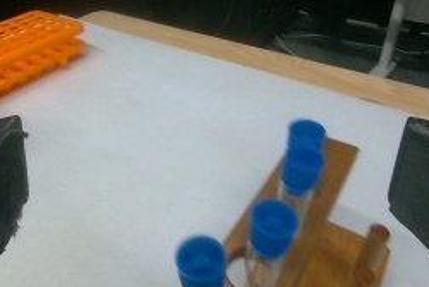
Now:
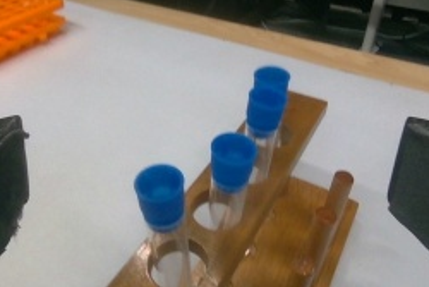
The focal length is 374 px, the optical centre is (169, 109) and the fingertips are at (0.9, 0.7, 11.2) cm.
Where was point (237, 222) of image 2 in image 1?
[275, 285]
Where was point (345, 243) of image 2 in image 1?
out of view
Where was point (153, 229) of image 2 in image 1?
out of view
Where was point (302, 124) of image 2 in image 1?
[335, 173]
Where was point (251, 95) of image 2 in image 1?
[287, 154]
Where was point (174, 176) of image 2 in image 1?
[214, 249]
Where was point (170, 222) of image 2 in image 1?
out of view
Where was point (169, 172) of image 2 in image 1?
[209, 246]
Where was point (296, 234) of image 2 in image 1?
[327, 282]
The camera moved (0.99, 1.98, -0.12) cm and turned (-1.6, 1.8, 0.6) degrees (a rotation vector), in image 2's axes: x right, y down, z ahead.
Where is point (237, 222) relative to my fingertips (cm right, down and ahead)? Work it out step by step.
Same point in image 1: (275, 285)
Lens distortion: small
Without the rotation = (275, 285) rotated by (1.6, -1.8, -0.6) degrees = (263, 270)
Parallax in y = 270 - 222 = 48 px
Pixels from centre = 270 - 109 = 161 px
Depth = (focal length · move down - pixels from centre · move ahead) / parallax = (374 · 1.98 - 161 · (-0.12)) / 48 = (740.52 - (-19.32)) / 48 = 759.84 / 48 = 15.8 cm
Right of the camera = (x - centre x) · depth / focal length = (237 - 169) · 15.8 / 374 = 2.9 cm
Down from the camera = (y - centre y) · depth / focal length = (222 - 109) · 15.8 / 374 = 4.8 cm
From the fingertips = (right, down, depth) - fingertips = (2.9, 4.8, 15.8) - (0.9, 0.7, 11.2) = (2.0, 4.1, 4.6) cm
Between the fingers? no
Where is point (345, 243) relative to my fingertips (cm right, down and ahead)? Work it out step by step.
Same point in image 1: out of view, so can't triangulate
Depth ≈ 22.1 cm
Right of the camera = (x - centre x) · depth / focal length = (345 - 169) · 22.1 / 374 = 10.4 cm
Down from the camera = (y - centre y) · depth / focal length = (243 - 109) · 22.1 / 374 = 7.9 cm
From the fingertips = (right, down, depth) - fingertips = (10.4, 7.9, 22.1) - (0.9, 0.7, 11.2) = (9.5, 7.2, 10.9) cm
Between the fingers? no
